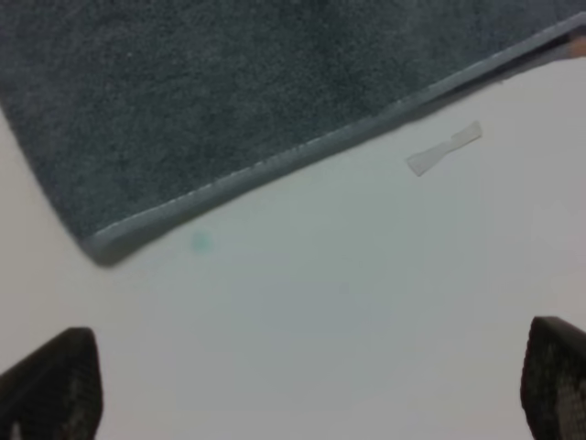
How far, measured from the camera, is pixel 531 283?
274 millimetres

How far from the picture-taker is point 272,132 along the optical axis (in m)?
0.247

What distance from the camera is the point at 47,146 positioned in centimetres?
23.0

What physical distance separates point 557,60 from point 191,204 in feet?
0.634

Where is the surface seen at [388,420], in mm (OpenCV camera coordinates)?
(43, 91, 257)

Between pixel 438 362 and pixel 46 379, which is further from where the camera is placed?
pixel 438 362

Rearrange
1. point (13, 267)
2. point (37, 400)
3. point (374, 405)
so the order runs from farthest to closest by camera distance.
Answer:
point (374, 405) → point (13, 267) → point (37, 400)

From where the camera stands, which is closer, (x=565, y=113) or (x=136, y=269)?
(x=136, y=269)

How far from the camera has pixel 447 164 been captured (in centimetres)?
26.8

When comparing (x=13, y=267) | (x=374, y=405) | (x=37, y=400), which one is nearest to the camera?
(x=37, y=400)

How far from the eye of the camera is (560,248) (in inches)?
10.95

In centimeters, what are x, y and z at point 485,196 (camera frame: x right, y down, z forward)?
(9.2, -1.2, 27.1)

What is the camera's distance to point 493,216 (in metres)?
0.272

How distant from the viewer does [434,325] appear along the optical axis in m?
0.264

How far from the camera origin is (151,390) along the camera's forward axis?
23.8 cm

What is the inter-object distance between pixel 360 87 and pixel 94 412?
0.189m

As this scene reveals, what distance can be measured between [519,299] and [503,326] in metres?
0.016

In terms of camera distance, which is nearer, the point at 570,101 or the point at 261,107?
the point at 261,107

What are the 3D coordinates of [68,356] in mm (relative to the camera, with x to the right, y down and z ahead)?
(-38, 23, 95)

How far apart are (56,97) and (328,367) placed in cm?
16.4

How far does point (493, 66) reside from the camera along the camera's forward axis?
26.5 centimetres

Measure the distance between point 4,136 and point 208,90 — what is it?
86 millimetres

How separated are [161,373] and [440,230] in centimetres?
14.2
